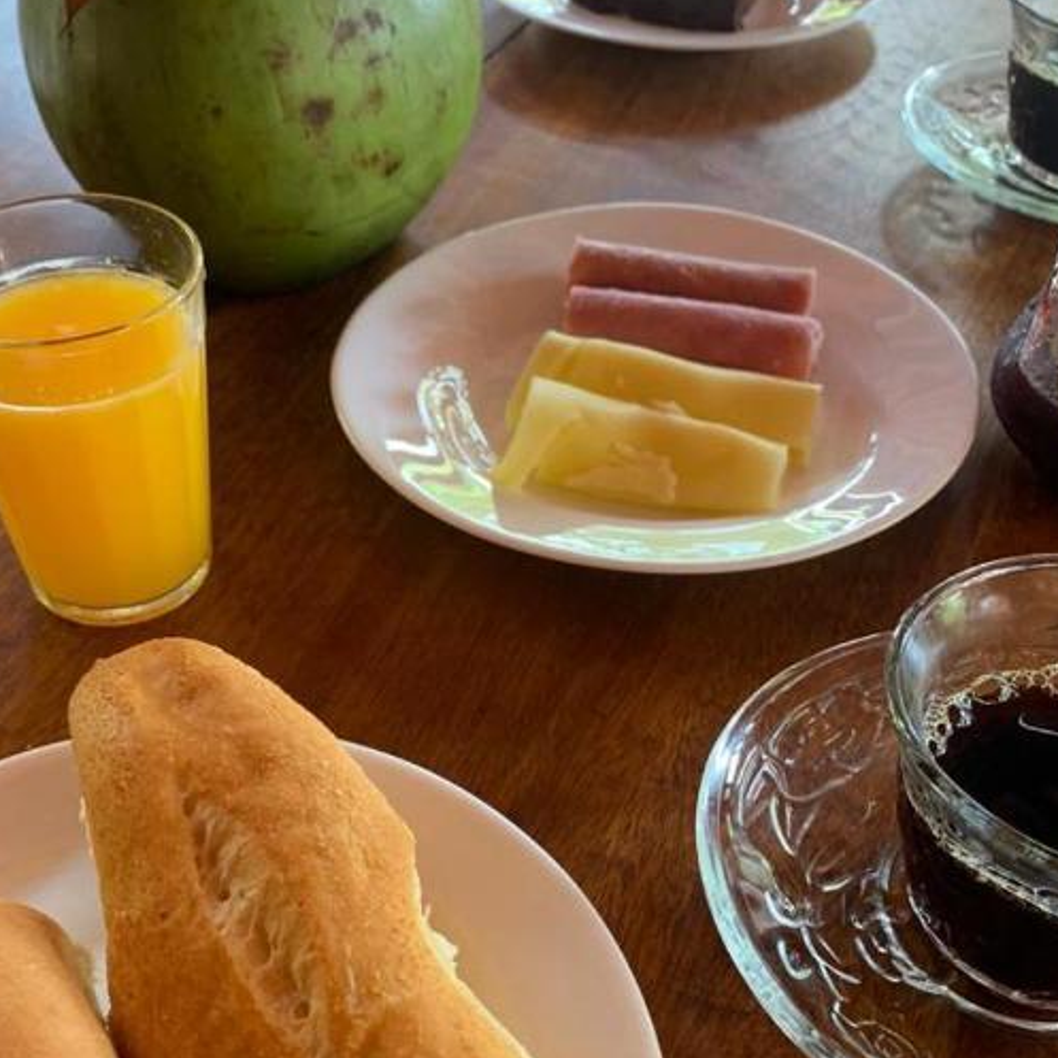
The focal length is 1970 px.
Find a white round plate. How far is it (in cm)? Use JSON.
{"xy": [516, 292], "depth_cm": 62.7}
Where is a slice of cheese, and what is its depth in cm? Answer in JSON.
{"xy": [678, 388], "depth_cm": 57.5}
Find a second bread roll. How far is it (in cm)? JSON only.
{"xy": [345, 1044], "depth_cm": 37.8}
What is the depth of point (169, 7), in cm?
55.8
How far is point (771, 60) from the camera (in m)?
0.773
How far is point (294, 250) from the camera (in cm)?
61.2
